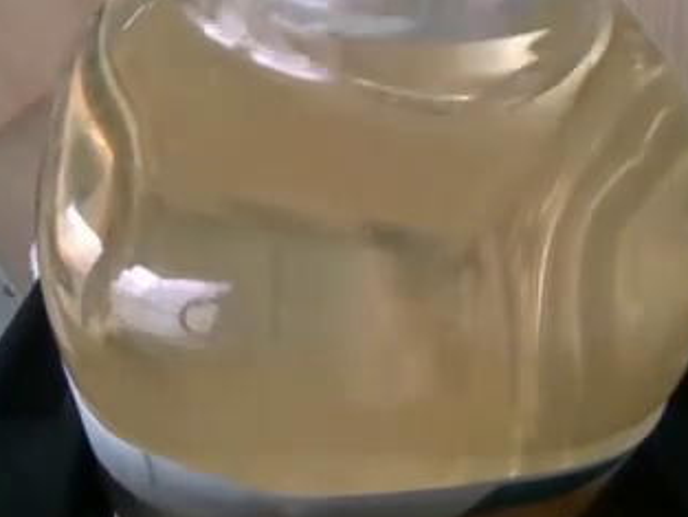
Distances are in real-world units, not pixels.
distance from the spot at pixel (29, 58) to the spot at pixel (7, 168): 12 cm.
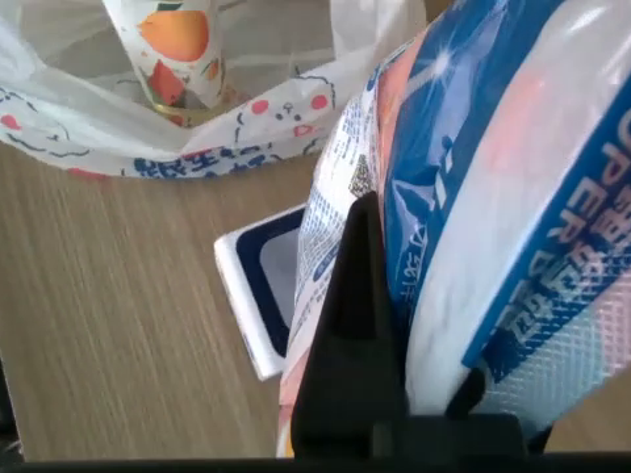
distance from the spot at pixel (363, 237) to the scanner at (260, 284): 18 cm.
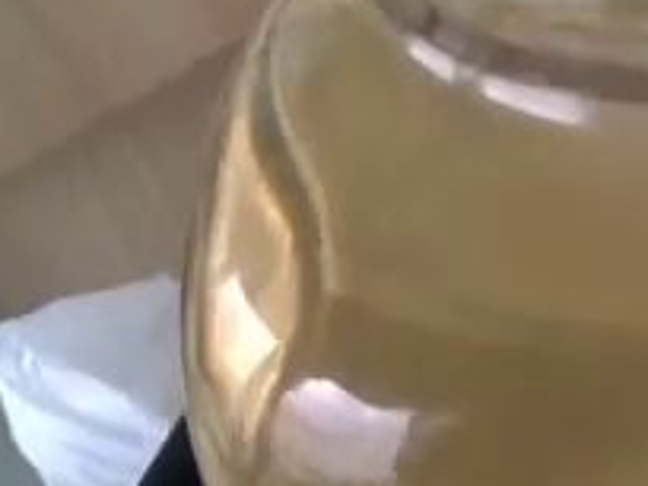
distance from the spot at pixel (109, 220) to the spot at pixel (96, 335): 24 cm.
